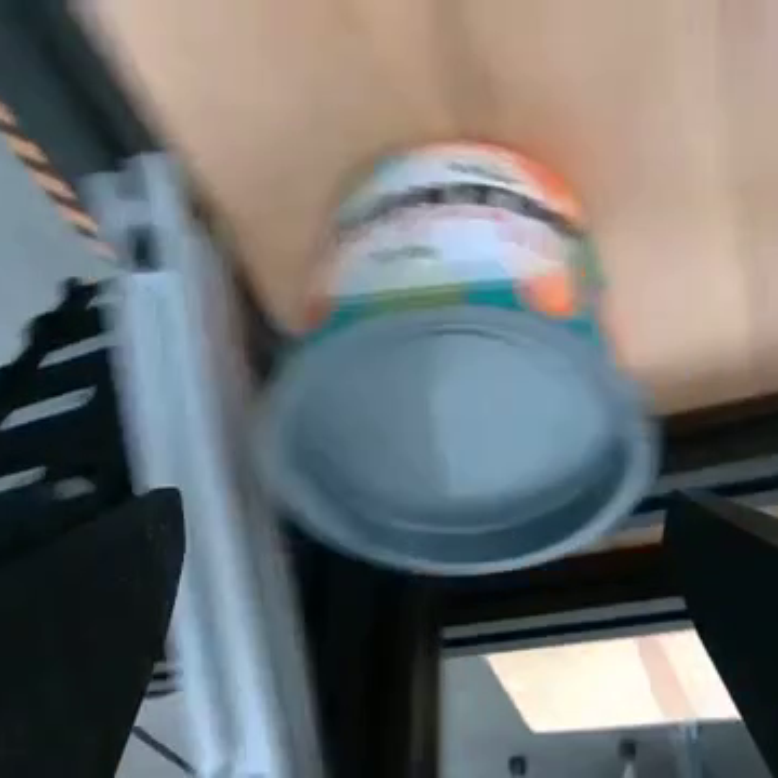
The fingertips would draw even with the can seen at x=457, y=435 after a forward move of 19mm.
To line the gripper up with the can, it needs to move 5mm right.
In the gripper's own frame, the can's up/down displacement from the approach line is 5mm up.
